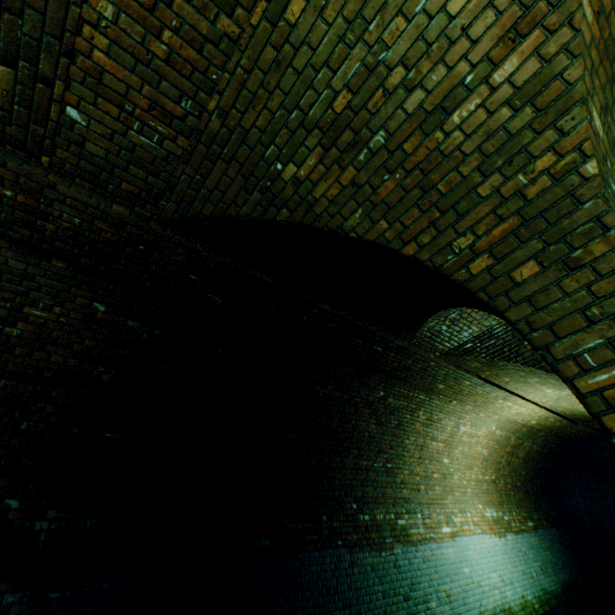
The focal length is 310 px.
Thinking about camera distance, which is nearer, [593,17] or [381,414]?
[593,17]

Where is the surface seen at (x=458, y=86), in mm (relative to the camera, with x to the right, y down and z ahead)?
(926, -1356, 1882)

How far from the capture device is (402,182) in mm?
2188

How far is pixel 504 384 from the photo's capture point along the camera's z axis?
6914 mm

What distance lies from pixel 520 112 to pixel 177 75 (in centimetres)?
222

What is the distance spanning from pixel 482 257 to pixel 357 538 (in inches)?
225

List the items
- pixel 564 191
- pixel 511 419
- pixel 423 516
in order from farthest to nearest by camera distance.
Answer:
pixel 511 419 > pixel 423 516 > pixel 564 191

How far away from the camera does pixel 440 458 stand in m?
7.86

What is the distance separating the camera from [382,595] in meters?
5.23

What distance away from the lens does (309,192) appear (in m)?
2.51

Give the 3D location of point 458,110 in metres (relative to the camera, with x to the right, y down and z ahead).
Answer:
(0.94, -1.23, 1.92)

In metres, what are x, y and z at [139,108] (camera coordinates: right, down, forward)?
(-1.24, -1.47, 2.27)

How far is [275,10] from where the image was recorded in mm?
1932

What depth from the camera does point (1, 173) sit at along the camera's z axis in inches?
94.5

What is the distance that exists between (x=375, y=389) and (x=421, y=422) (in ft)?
6.73

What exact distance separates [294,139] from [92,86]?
1434 mm

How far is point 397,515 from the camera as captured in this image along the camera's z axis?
20.9ft

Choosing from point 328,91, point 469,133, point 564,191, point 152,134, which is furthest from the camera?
point 152,134

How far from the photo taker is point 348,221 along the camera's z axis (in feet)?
8.07

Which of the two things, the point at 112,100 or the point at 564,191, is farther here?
the point at 112,100

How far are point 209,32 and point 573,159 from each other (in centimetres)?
232

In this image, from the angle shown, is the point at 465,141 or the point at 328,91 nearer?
the point at 465,141

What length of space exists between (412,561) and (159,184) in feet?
25.2
